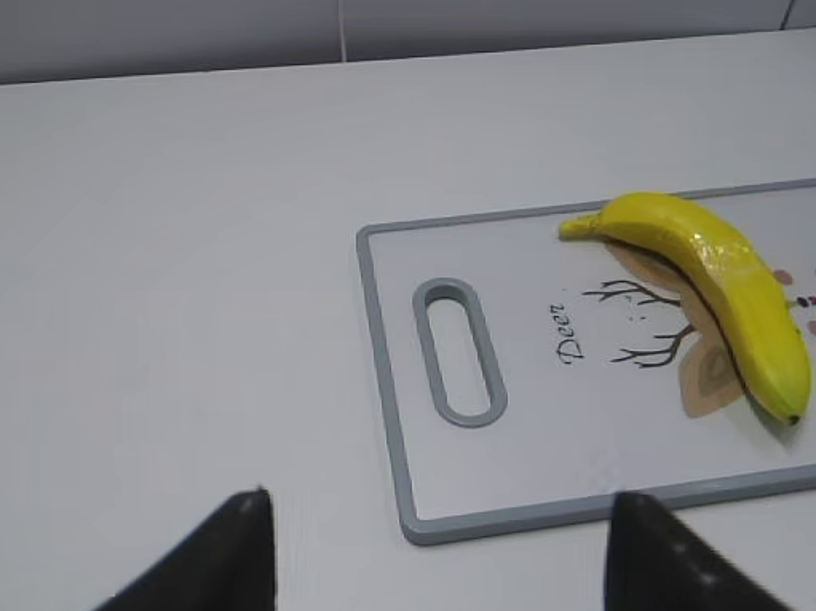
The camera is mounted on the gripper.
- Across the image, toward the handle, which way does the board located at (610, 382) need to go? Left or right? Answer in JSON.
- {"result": "left"}
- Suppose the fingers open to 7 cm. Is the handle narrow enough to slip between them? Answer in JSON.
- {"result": true}
